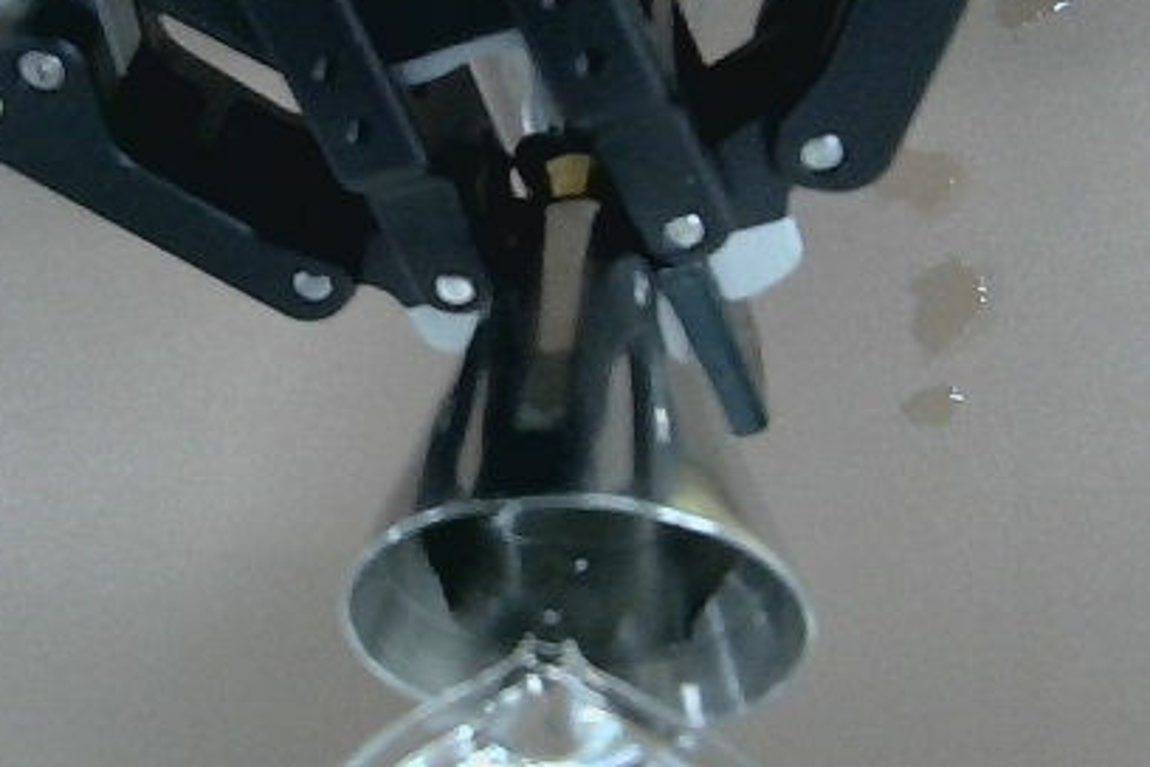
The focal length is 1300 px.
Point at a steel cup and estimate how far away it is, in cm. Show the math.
Location: (579, 585)
Endpoints: (438, 417), (800, 588)
Size in pixels = sqrt((800 - 438)**2 + (588 - 417)**2) = 400 px
Real size ~ 4.0 cm
Distance from the camera = focal length * real size / size in pixels = 1300 * 4.0 / 400 = 13.0 cm
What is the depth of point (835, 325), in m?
0.345
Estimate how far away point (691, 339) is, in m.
0.170
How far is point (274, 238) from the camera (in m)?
0.168
